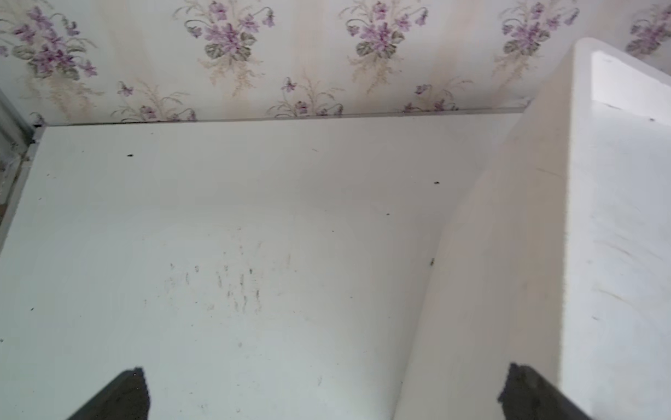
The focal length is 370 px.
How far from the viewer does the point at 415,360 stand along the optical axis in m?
0.39

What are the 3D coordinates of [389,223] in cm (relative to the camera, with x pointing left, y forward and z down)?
(-7.2, 49.9, 1.5)

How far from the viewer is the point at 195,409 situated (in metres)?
0.38

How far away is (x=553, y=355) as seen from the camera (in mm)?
162

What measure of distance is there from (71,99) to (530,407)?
24.59 inches

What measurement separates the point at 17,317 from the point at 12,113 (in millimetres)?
282

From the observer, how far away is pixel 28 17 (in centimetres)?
41.2

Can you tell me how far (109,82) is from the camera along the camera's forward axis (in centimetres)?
49.7

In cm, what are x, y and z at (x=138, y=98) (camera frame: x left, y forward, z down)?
(28.9, 52.3, -15.4)

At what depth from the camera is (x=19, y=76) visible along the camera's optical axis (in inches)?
18.45

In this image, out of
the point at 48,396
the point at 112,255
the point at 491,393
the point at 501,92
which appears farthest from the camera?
the point at 501,92

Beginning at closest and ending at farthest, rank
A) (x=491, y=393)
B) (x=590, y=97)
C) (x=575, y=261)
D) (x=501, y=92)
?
1. (x=575, y=261)
2. (x=491, y=393)
3. (x=590, y=97)
4. (x=501, y=92)

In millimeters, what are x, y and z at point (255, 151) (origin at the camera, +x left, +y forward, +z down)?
(118, 532, -81)

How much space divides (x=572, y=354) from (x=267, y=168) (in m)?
0.43

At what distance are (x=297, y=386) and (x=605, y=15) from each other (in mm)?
631

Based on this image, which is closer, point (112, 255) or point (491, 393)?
point (491, 393)

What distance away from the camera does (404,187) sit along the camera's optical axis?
53.0cm

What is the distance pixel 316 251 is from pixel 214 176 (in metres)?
0.17

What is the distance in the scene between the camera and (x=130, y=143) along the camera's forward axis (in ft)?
1.69

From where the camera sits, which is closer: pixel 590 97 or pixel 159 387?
pixel 590 97

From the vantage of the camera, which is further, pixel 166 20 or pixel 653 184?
pixel 166 20

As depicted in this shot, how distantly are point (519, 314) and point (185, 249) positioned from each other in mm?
376

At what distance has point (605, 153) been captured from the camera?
0.26 meters
